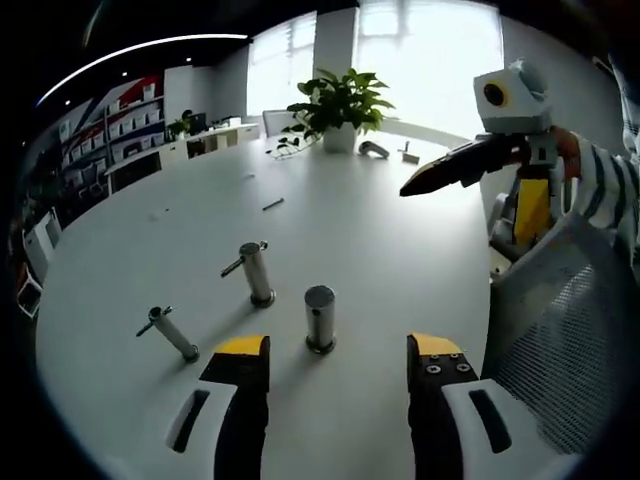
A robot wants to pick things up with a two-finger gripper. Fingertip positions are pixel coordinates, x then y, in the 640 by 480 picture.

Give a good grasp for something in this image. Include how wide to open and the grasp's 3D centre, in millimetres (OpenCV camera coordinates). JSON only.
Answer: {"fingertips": [[300, 299], [341, 344]], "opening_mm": 51, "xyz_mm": [-12, 57, 151]}

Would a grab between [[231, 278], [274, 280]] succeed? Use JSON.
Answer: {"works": true}

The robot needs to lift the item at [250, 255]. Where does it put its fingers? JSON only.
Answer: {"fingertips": [[216, 281], [289, 274]]}

